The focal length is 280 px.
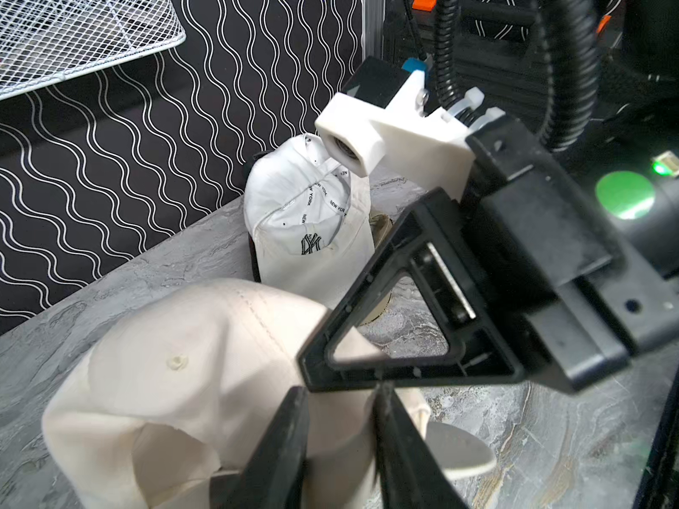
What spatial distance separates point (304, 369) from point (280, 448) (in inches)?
2.02

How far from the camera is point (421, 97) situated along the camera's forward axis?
135 millimetres

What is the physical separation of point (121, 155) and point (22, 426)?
14.37 inches

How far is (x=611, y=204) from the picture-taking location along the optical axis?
0.090m

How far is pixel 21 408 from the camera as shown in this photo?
390 millimetres

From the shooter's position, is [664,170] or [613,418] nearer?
[664,170]

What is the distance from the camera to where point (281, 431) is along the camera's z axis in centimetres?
7.5

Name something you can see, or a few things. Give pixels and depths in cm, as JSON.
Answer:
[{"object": "cream cap", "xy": [188, 375], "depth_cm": 12.7}, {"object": "white cap", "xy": [308, 230], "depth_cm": 39.6}]

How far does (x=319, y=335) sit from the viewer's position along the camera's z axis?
0.122 meters

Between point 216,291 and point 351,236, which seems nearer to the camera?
point 216,291

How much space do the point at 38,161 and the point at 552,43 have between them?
576 mm

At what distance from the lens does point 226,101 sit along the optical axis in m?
0.514

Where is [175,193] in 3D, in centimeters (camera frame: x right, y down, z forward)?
(-31.2, -11.0, 54.2)

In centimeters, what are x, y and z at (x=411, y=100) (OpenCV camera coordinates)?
(3.5, -7.0, 13.5)

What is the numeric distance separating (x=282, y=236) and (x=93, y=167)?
12.83 inches

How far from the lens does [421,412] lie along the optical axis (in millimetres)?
107

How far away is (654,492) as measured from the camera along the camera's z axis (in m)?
0.299

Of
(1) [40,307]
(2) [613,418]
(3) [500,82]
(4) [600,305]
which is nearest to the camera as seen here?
(4) [600,305]
